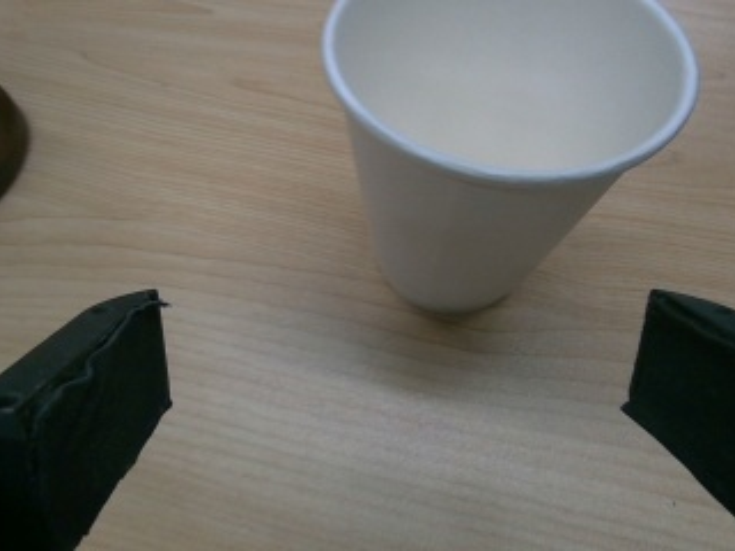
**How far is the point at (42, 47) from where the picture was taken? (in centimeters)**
Approximately 27.5 cm

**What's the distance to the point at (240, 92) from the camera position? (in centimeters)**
Approximately 25.6 cm

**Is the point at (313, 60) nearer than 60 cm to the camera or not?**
Yes

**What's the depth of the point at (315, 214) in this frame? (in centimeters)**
Approximately 21.7 cm

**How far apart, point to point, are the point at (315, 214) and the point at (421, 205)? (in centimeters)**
Approximately 9.9 cm

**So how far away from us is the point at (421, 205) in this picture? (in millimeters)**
Approximately 126 mm

